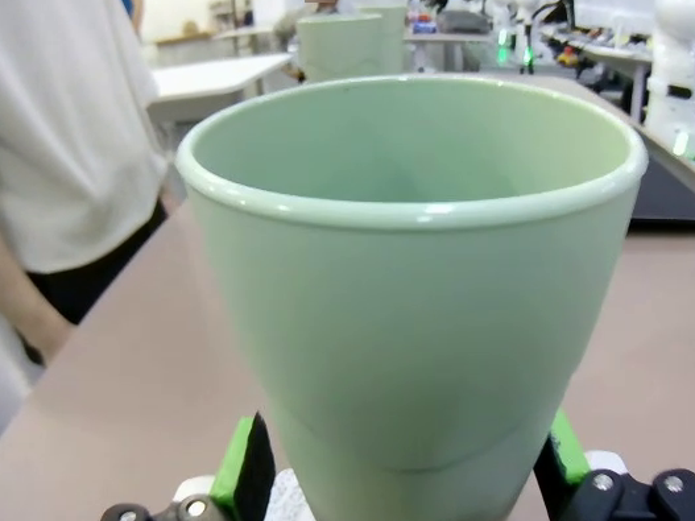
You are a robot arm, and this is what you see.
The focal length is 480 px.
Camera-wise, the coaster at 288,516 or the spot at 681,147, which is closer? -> the coaster at 288,516
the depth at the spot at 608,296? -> around 28.9 cm
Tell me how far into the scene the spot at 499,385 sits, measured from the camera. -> around 6.6 cm
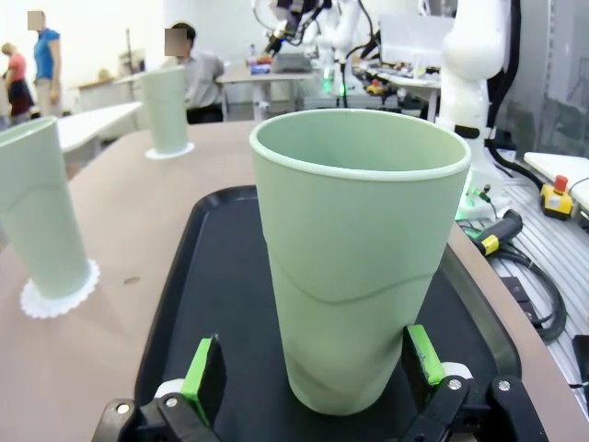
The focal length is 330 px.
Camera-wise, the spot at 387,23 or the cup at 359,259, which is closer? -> the cup at 359,259
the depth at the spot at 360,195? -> around 9.2 cm
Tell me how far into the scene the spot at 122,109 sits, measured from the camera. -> around 115.6 cm
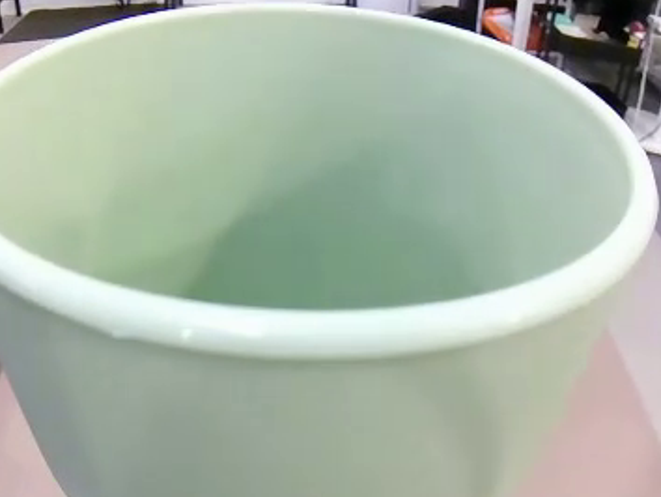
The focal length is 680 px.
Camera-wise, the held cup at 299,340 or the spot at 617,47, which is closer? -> the held cup at 299,340
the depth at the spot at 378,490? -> around 6.1 cm
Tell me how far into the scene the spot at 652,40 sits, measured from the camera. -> around 232.8 cm
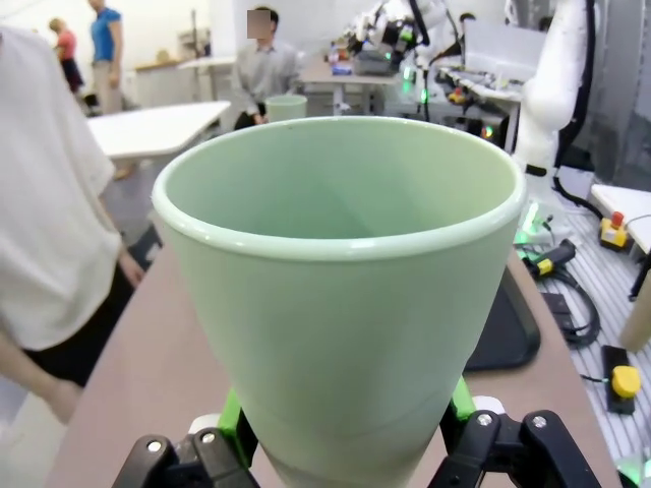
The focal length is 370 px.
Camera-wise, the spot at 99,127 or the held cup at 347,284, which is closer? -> the held cup at 347,284
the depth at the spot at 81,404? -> around 33.1 cm
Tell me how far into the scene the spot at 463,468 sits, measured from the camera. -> around 7.6 cm
